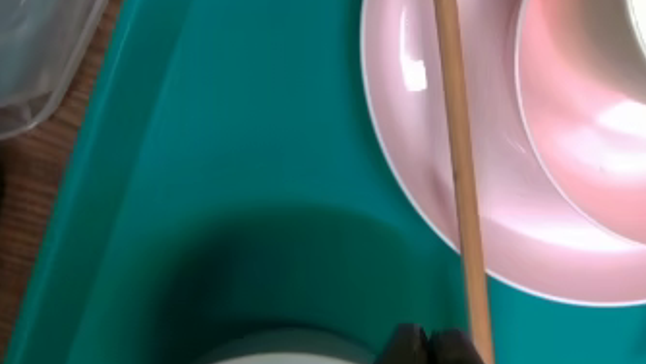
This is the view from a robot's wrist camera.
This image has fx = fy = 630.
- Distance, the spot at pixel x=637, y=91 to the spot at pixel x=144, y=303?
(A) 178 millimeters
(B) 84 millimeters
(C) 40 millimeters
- (A)
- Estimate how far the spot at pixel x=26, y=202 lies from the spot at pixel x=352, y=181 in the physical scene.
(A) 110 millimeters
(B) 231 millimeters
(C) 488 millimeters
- (A)
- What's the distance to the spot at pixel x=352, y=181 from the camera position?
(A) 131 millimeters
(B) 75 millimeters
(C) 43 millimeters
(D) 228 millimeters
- (D)
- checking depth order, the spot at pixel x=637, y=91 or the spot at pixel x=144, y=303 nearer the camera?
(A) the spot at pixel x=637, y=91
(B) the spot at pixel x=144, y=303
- (A)
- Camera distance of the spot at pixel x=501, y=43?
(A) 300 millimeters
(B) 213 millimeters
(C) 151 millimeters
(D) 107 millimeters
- (B)
